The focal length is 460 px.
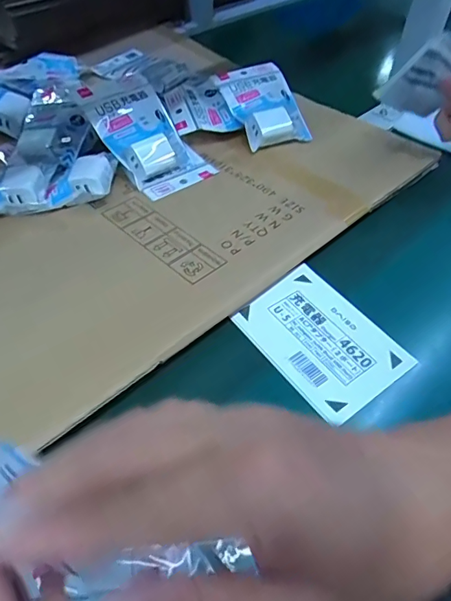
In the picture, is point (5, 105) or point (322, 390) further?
point (5, 105)

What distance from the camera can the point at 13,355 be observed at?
472 millimetres

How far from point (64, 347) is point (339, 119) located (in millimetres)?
498

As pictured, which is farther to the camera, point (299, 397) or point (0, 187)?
point (0, 187)

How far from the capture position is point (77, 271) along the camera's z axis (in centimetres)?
50.8

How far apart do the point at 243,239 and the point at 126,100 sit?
0.225 metres

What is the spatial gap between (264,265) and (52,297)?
23.0 centimetres

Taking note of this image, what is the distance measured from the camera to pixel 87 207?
20.04 inches

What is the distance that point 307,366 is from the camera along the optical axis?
15.80 inches

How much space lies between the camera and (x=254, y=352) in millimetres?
409

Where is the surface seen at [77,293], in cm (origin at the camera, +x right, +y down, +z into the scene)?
(-16.2, -0.7, 50.6)

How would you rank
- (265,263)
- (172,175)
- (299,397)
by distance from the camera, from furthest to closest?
1. (172,175)
2. (265,263)
3. (299,397)

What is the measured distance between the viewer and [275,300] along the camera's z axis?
0.447 meters

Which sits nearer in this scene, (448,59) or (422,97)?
(448,59)

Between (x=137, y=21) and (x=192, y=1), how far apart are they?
0.364 ft

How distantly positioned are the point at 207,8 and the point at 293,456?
0.977 m

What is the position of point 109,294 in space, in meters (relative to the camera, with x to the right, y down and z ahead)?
(-0.129, -0.006, 0.513)

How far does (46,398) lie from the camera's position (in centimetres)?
47.5

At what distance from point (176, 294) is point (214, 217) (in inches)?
3.74

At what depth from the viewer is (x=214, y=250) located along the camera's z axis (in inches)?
18.31

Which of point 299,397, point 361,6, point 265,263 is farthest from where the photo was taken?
point 361,6

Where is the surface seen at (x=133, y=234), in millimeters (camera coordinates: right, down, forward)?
(-96, -69, 483)

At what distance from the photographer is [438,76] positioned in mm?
540
